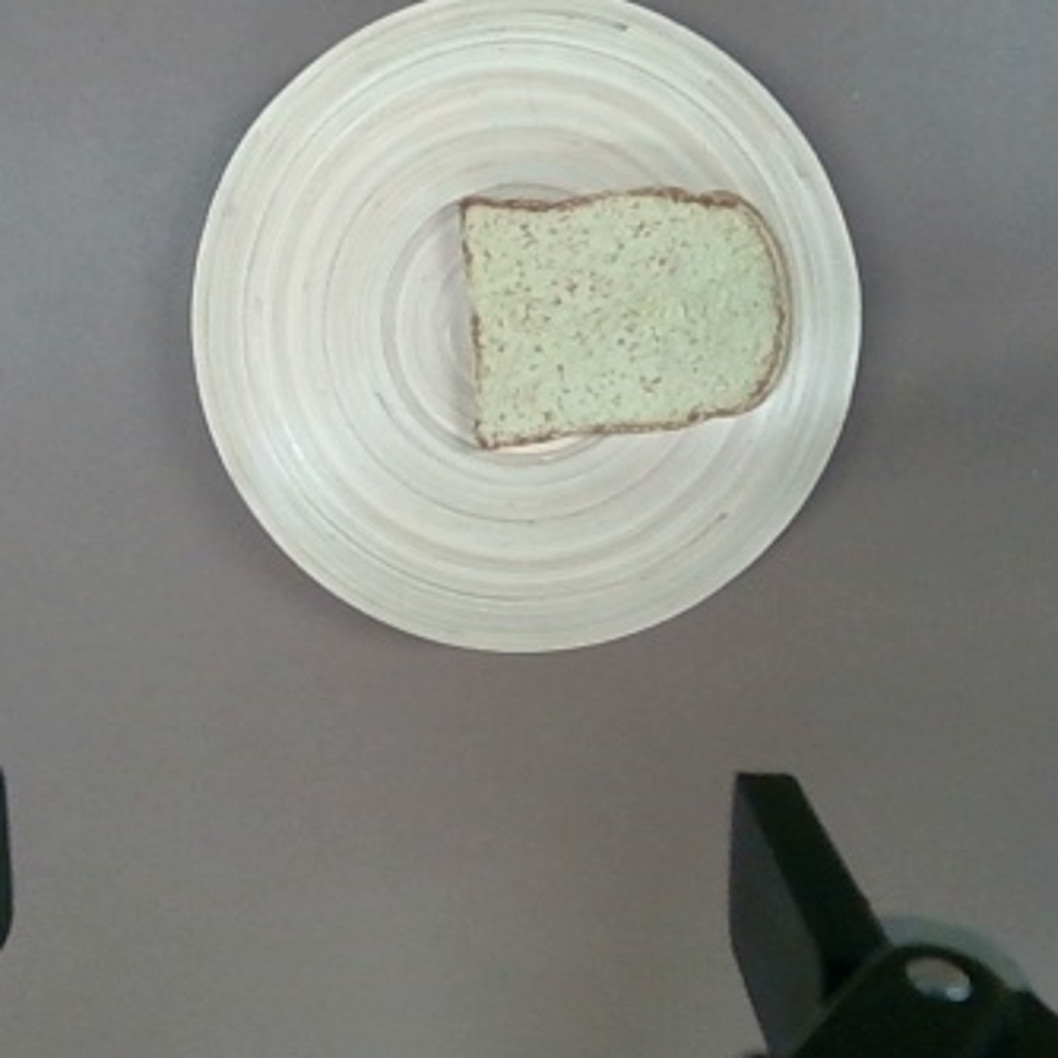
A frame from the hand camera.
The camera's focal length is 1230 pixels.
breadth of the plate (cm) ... 30
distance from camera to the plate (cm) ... 56
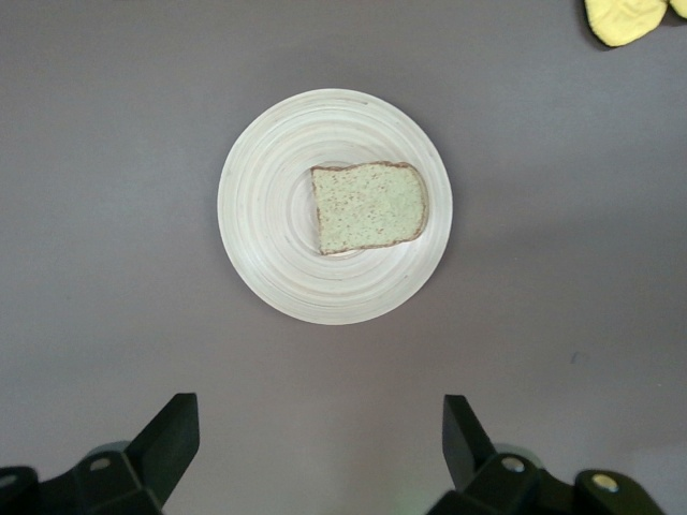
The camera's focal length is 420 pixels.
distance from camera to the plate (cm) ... 53
